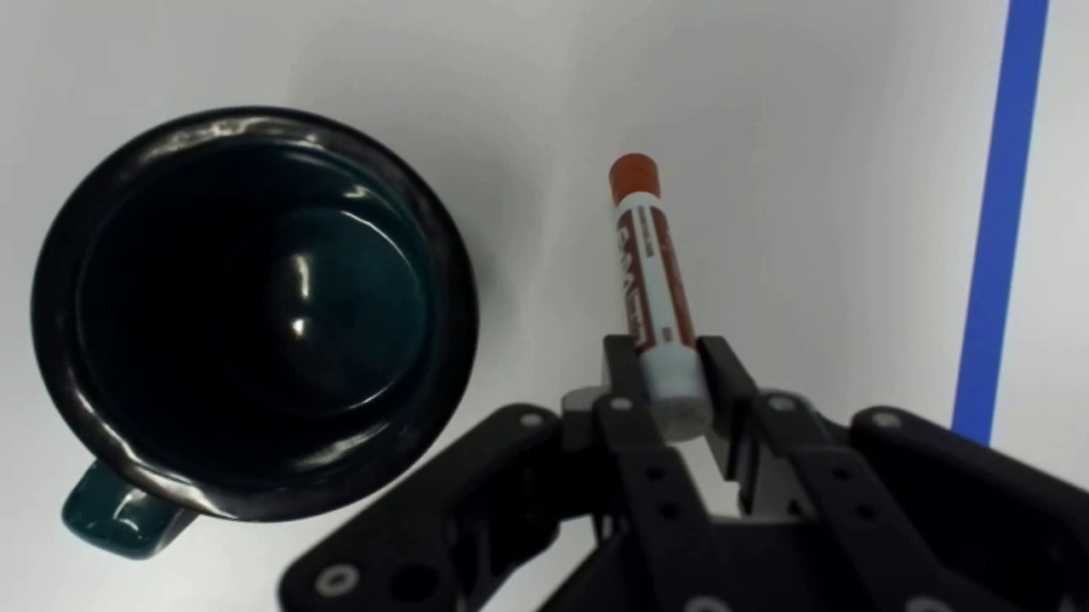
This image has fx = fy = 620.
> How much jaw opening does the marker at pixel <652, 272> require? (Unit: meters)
0.017 meters.
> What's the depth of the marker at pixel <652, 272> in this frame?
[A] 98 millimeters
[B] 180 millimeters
B
